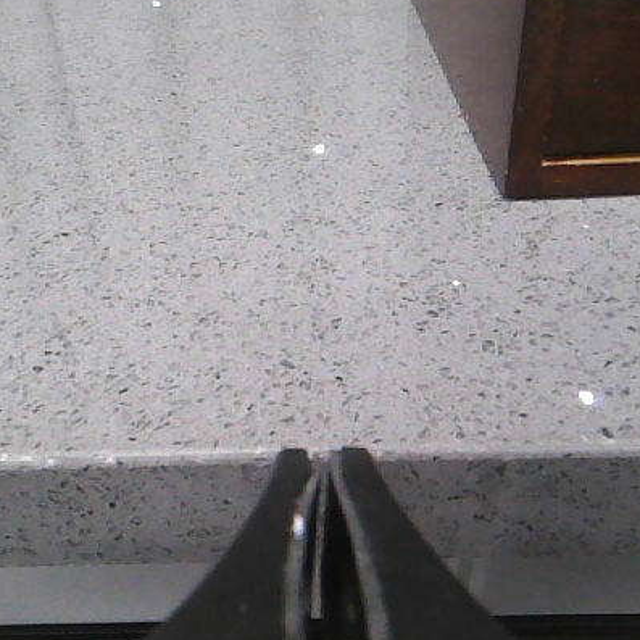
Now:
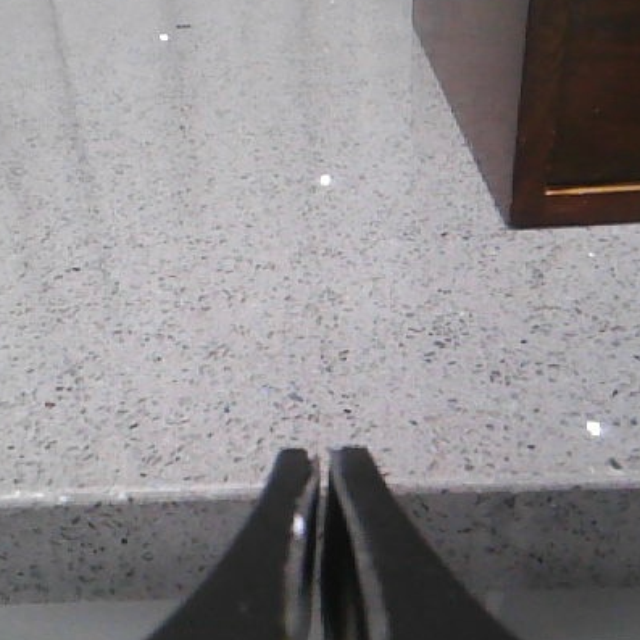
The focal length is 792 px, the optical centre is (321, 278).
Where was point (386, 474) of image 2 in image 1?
[377, 445]
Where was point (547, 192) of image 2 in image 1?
[543, 163]
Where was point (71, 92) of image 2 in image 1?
[61, 57]
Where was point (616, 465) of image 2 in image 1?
[608, 434]
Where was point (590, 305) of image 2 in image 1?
[585, 276]
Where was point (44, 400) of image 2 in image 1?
[32, 364]
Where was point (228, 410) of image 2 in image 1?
[218, 376]
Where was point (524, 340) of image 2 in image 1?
[518, 311]
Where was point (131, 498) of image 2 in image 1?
[119, 462]
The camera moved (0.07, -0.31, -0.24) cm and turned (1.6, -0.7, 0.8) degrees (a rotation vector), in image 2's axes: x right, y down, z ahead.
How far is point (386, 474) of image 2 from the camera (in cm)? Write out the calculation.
In image 1: (377, 445)
Lens distortion: small
Corrected for the turn = (377, 445) rotated by (-1.6, 0.7, -0.8) degrees = (390, 468)
Shift in y = 468 - 474 = -6 px, too small to triangulate
Estimated depth ~ 18.8 cm
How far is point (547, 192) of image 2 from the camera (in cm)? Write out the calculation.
In image 1: (543, 163)
Lens distortion: small
Corrected for the turn = (543, 163) rotated by (-1.6, 0.7, -0.8) degrees = (551, 182)
Shift in y = 182 - 192 = -10 px
Pixels from centre = 182 - 278 = -96 px
Depth = (focal length * move down - pixels from centre * move ahead) / shift = (792 * (-0.31) - (-96) * (-0.24)) / (-10) = (-245.52 - 23.04) / (-10) = -268.56 / (-10) = 26.9 cm
